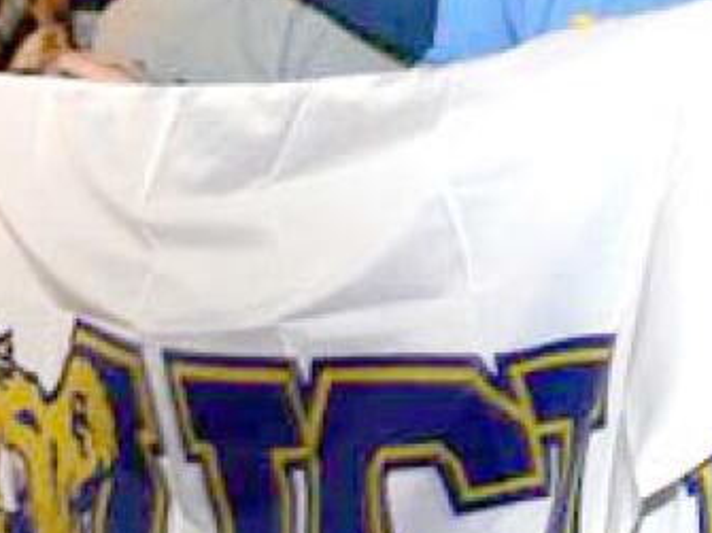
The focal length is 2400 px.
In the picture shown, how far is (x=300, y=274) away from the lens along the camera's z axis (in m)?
2.08

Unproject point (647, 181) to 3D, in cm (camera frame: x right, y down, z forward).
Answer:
(24, -7, 197)

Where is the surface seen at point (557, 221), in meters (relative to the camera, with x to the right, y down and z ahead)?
(0.17, -0.04, 1.98)

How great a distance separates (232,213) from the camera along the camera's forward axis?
7.04ft

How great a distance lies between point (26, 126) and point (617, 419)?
27.3 inches

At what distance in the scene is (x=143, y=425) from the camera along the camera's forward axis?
215cm

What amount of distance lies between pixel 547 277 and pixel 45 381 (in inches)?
21.2

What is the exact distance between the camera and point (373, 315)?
203 centimetres

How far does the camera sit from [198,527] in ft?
6.94

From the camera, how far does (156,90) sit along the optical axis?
222 cm

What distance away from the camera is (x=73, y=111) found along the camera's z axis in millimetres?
2289

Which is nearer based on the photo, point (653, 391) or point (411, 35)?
point (653, 391)

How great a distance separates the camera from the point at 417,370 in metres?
2.01

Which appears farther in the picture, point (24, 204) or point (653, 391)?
point (24, 204)

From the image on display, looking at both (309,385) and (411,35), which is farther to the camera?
(411,35)

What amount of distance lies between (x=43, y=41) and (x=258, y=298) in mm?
6224

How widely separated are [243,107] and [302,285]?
187 mm

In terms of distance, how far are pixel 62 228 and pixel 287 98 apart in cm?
29

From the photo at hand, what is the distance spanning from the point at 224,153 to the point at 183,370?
7.9 inches

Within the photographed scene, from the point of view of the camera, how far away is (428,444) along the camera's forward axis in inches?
78.6

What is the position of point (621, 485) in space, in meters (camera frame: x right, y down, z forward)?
(0.21, 0.18, 1.97)
